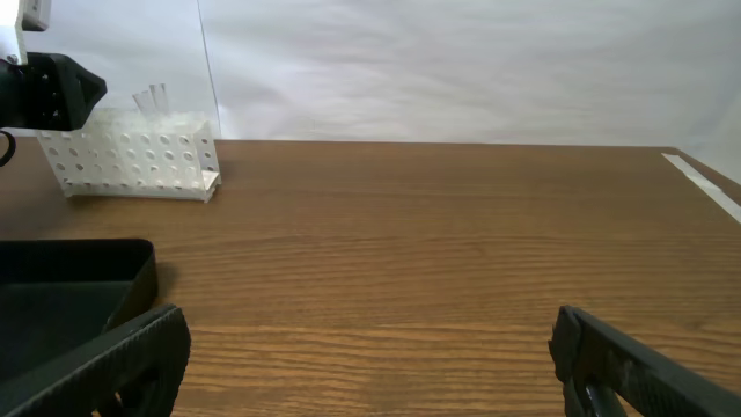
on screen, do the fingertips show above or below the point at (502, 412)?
above
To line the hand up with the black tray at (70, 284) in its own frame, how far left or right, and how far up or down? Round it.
27cm left; 14cm down
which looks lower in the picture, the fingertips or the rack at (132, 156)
the fingertips
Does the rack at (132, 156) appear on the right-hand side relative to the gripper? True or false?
false
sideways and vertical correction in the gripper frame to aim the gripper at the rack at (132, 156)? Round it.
28cm left; 8cm down
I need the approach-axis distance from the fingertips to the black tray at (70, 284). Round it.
19cm
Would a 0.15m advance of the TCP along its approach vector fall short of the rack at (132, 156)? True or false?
true
